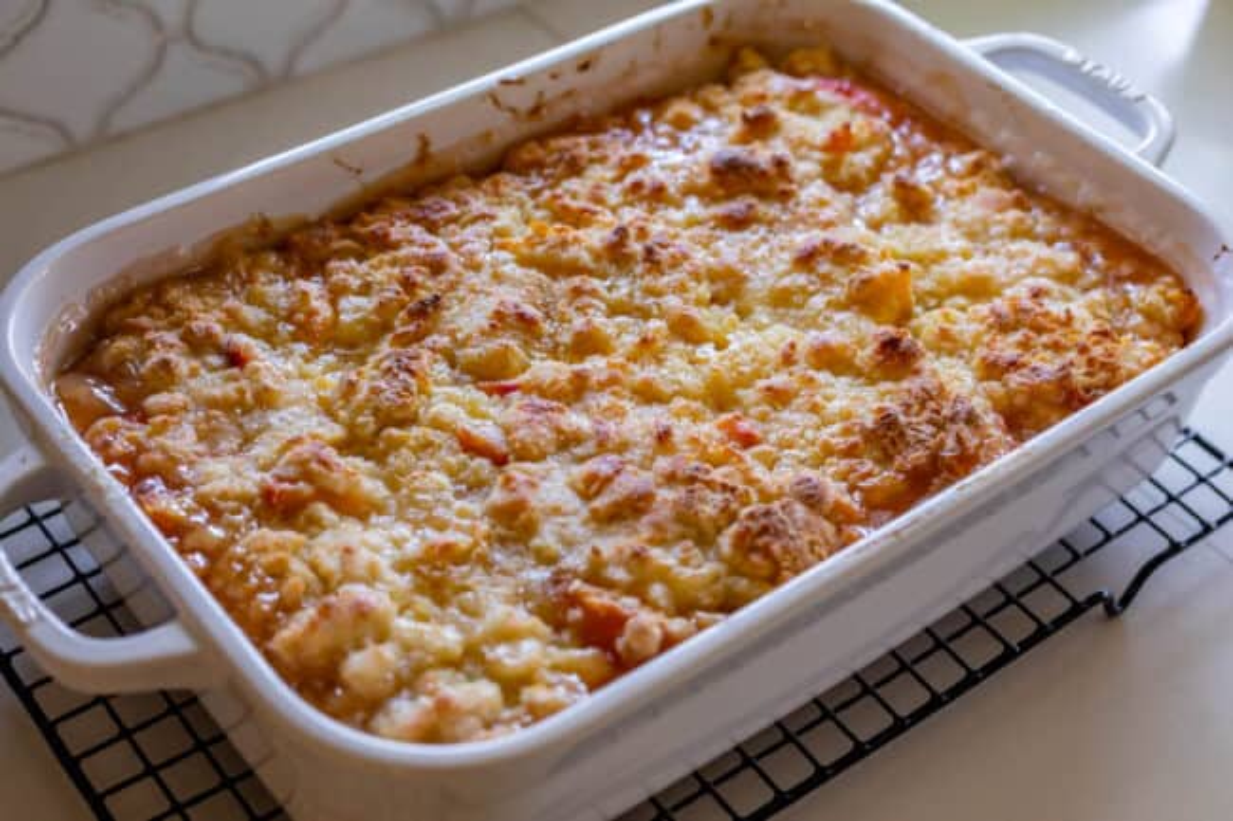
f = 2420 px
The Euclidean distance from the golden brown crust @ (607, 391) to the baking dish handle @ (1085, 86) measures 20.7 cm.
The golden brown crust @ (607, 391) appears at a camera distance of 68.4 cm.
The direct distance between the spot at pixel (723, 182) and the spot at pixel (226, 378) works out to 17.4 cm.
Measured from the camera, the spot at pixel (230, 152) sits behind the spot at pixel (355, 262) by 13.9 cm.
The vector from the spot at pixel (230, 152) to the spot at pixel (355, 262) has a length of 15.9 cm.
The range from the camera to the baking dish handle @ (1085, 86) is 78.1 cm.
